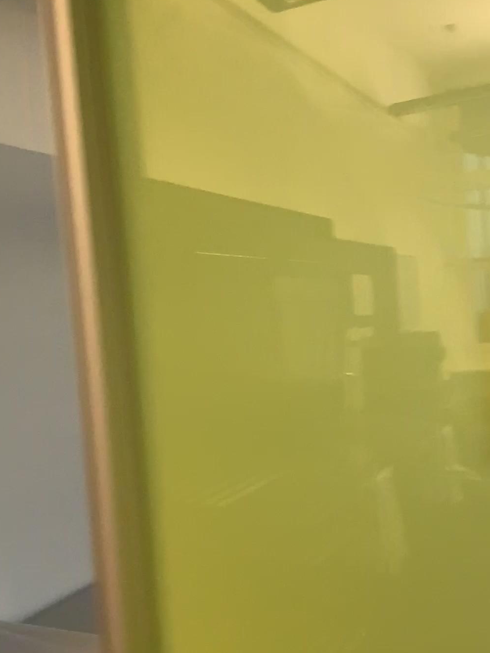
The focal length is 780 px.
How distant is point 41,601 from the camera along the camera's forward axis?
2.17m

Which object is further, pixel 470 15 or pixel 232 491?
pixel 232 491

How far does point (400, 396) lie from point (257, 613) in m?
0.33

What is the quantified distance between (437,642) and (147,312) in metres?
0.52

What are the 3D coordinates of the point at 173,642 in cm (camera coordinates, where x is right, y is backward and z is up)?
(-9, -100, -41)

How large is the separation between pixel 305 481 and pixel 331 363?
143 mm

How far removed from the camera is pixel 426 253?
2.72 ft

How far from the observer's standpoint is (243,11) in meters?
0.92

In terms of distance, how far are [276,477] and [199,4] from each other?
575 mm

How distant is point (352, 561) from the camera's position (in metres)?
0.88

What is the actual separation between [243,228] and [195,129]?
0.45ft

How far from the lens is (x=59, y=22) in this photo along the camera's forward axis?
973 mm

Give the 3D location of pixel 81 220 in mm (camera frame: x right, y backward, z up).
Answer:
(-198, -957, 128)

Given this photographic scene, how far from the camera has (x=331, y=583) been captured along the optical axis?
90 centimetres

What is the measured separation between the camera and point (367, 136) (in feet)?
2.80

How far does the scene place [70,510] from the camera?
2.26 meters

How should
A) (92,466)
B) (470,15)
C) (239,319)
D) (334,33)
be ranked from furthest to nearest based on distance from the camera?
(92,466) > (239,319) > (334,33) > (470,15)

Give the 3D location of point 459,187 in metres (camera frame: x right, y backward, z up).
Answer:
(0.23, -0.81, 0.15)

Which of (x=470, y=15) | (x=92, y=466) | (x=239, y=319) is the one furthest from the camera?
(x=92, y=466)

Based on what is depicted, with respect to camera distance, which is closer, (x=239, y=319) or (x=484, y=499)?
(x=484, y=499)

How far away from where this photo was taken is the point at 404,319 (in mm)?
843

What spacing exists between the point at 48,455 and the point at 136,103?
149 cm
